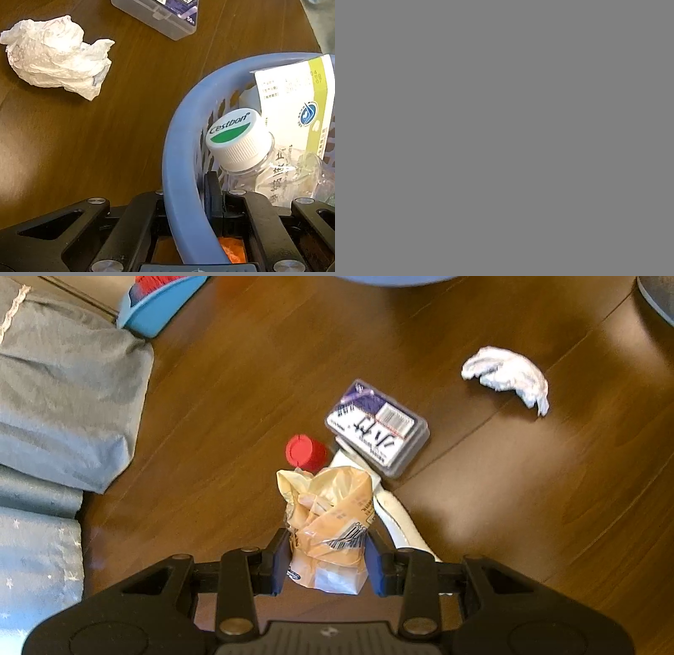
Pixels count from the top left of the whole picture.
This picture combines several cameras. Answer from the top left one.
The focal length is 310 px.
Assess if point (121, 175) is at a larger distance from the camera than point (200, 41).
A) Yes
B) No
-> B)
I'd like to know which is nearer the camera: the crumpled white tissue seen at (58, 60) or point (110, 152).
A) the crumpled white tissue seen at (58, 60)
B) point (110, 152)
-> A)
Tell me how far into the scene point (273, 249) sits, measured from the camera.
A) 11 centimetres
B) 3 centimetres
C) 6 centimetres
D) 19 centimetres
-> C)
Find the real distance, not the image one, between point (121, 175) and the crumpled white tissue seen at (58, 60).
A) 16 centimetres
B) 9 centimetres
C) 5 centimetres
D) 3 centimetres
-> B)
